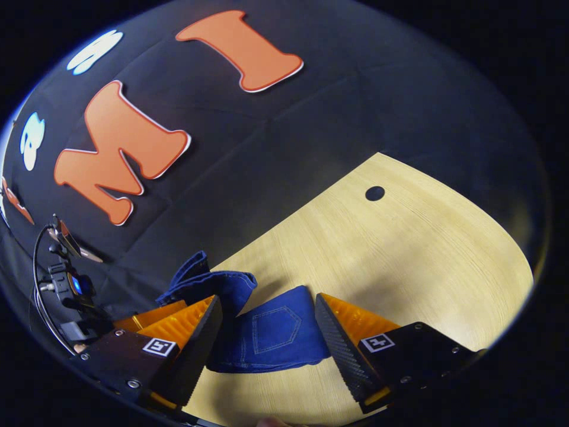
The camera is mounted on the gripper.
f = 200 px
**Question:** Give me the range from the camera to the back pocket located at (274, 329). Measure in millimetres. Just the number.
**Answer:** 301

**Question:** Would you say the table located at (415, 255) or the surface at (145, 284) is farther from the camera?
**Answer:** surface at (145, 284)

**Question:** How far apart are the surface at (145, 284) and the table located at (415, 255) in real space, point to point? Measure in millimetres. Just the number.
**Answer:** 920

